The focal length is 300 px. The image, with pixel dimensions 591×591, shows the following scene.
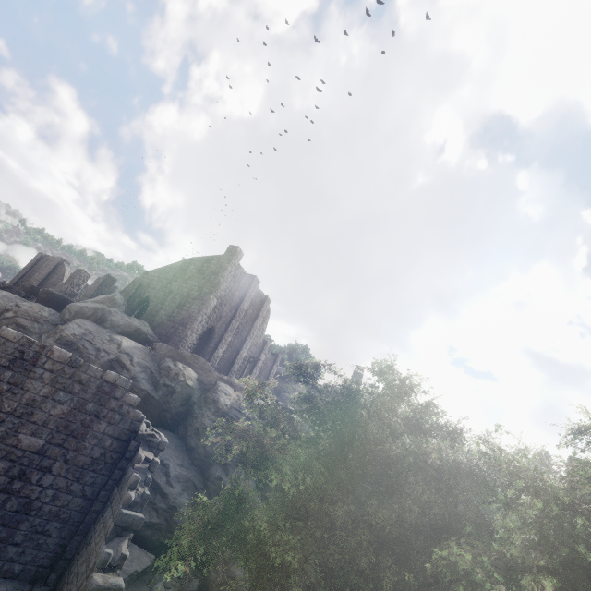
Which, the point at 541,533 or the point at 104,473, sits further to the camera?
the point at 104,473

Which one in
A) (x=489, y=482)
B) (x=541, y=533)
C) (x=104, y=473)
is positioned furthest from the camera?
(x=104, y=473)

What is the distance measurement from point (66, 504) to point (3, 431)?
341 centimetres

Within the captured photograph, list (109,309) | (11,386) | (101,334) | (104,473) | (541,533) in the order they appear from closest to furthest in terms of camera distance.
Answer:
(541,533) < (11,386) < (104,473) < (101,334) < (109,309)

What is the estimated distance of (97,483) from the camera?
37.0 ft

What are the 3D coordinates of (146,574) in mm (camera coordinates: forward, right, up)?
(12891, -6506, -12186)

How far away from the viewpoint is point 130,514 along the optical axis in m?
9.12

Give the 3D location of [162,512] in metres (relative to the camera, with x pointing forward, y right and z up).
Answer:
(14.80, -6.64, -10.85)

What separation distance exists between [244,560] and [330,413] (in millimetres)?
4441

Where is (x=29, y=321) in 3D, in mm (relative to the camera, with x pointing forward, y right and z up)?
(19922, -17961, -1774)

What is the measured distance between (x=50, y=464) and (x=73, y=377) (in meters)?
3.04

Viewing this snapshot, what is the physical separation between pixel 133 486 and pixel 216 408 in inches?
364

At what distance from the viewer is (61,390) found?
11.1 metres

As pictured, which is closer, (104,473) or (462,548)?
(462,548)

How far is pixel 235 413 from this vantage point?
19.7 meters

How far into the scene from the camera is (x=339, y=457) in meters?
9.35

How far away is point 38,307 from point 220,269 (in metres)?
14.3

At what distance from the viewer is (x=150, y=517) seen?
1445 cm

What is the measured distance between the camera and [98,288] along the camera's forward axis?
109 ft

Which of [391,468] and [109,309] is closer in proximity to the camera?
[391,468]

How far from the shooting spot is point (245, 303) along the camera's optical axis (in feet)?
111

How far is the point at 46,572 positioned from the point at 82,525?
1565 mm

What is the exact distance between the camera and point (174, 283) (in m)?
31.0
